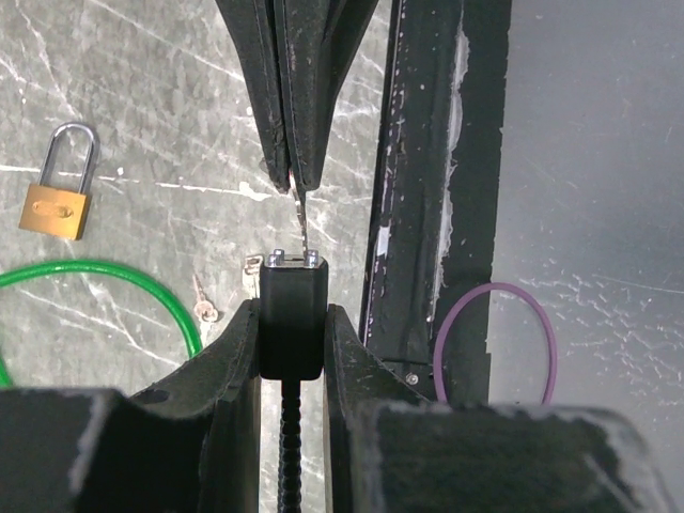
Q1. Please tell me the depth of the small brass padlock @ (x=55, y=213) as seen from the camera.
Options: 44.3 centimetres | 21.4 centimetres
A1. 44.3 centimetres

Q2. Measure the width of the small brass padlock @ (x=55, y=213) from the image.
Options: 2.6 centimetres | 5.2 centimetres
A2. 5.2 centimetres

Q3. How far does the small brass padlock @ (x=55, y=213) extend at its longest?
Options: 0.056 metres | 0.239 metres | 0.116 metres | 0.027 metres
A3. 0.116 metres

